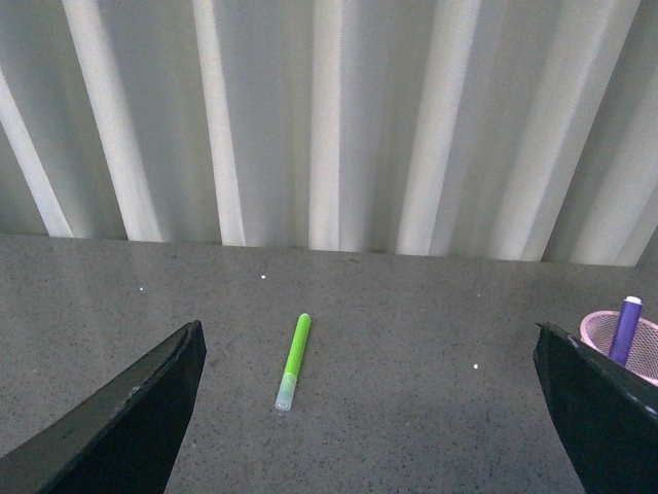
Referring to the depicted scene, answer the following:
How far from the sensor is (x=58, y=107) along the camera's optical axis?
594mm

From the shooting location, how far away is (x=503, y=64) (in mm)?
538

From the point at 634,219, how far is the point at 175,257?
2.366 feet

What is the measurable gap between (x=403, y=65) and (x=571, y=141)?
25.5 centimetres

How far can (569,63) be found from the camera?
514mm

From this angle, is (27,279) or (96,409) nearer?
(96,409)

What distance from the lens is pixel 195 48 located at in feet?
1.744

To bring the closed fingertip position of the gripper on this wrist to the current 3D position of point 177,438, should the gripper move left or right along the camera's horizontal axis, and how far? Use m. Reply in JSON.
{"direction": "left", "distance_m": 0.041}

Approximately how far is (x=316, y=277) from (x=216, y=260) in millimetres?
161

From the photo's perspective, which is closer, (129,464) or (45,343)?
(129,464)

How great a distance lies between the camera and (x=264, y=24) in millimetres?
520

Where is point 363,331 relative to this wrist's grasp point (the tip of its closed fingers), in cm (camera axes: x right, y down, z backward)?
(3.4, 7.8, -41.5)

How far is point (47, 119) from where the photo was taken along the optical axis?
0.588 meters

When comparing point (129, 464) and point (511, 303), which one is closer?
point (129, 464)

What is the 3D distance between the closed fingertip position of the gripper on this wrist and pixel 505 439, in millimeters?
371

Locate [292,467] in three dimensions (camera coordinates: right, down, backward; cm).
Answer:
(-3.2, 19.0, -36.1)

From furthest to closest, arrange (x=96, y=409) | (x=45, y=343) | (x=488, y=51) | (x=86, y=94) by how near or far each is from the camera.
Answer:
(x=86, y=94) > (x=488, y=51) > (x=45, y=343) > (x=96, y=409)

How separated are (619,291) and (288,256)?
20.15 inches

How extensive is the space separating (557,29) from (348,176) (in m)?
0.321

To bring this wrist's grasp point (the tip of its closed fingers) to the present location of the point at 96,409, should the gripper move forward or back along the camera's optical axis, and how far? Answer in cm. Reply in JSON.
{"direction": "back", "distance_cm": 3.4}

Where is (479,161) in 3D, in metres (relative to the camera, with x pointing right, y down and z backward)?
(0.226, -0.138, -0.613)

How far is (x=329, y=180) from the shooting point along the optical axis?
0.608m

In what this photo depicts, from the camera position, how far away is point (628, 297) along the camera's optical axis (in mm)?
406

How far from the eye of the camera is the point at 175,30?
0.543 m

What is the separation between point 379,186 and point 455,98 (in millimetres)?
174

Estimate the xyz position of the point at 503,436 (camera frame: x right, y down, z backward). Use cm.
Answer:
(17.0, 17.9, -39.6)

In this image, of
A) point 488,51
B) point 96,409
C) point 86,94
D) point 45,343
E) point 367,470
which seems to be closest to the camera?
point 96,409
